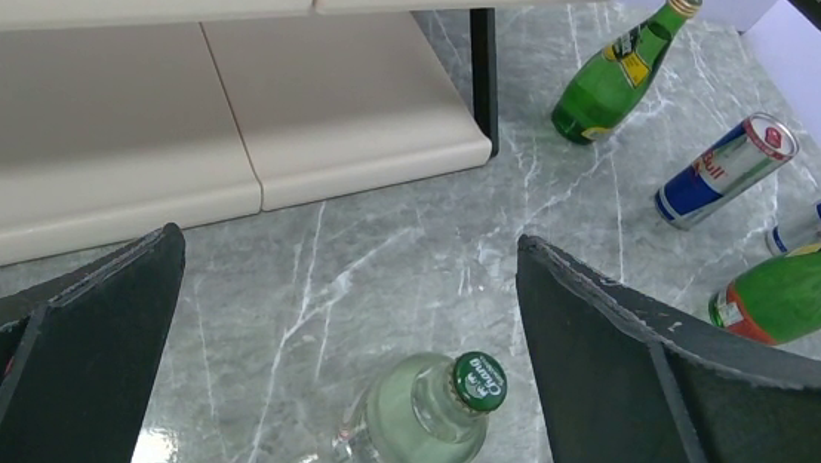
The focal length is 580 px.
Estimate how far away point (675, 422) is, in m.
0.072
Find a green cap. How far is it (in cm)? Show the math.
Location: (480, 383)
Edges: (479, 352), (479, 411)
Span in the image = 411 - 352 = 59 px
Physical span ≈ 2.6 cm
Depth = focal length × physical span / span in the image = 580 × 2.6 / 59 = 25.6 cm
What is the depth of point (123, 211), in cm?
40.9
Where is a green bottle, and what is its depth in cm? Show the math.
Location: (608, 86)
Edges: (609, 46), (651, 83)
Span in the image = √((651 - 609)² + (83 - 46)²) = 56 px
Physical span ≈ 5.5 cm
Depth = focal length × physical span / span in the image = 580 × 5.5 / 56 = 57.0 cm
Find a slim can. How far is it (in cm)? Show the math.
Location: (760, 143)
Edges: (663, 215), (784, 127)
Span in the image = √((784 - 663)² + (215 - 127)²) = 150 px
Physical span ≈ 13.8 cm
Depth = focal length × physical span / span in the image = 580 × 13.8 / 150 = 53.4 cm
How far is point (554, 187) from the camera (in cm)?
59.1
